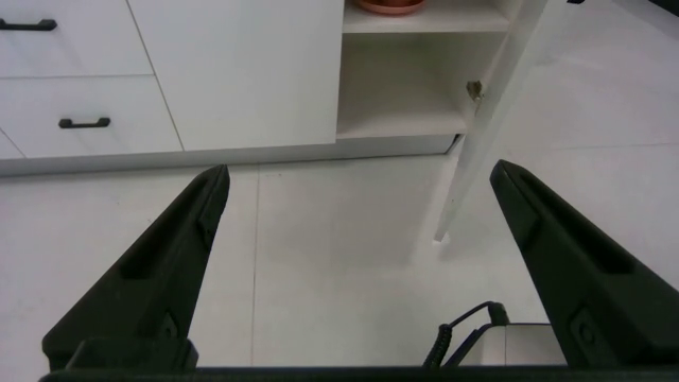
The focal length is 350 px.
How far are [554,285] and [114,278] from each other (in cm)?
10.9

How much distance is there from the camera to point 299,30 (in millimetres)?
700

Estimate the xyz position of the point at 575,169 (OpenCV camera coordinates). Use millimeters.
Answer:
(728, -82, 1080)

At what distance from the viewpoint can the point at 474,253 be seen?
858 mm

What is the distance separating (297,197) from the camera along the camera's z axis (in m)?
0.94

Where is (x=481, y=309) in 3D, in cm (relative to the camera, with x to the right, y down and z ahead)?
(30.3, 24.4, 75.2)

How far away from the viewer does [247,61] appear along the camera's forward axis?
28.75 inches

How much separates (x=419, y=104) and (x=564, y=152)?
0.52 m

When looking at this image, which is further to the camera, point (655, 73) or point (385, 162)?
point (655, 73)

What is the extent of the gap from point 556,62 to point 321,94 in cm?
126.8

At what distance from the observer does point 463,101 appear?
0.99 meters

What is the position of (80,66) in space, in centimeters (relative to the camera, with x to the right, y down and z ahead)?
(-51.9, -25.8, 69.2)

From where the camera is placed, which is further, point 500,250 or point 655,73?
point 655,73

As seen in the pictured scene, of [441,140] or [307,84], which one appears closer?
[307,84]

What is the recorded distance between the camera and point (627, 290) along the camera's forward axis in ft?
0.24

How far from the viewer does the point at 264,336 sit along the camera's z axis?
70.2 centimetres

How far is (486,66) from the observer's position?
86.7cm

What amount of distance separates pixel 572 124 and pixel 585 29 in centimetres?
91.7

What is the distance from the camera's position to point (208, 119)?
0.82 meters

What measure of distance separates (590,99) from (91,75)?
161.6 cm

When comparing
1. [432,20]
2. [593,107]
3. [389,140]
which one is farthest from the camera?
[593,107]

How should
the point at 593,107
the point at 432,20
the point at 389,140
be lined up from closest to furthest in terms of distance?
the point at 432,20 → the point at 389,140 → the point at 593,107

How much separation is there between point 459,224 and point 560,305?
0.86m
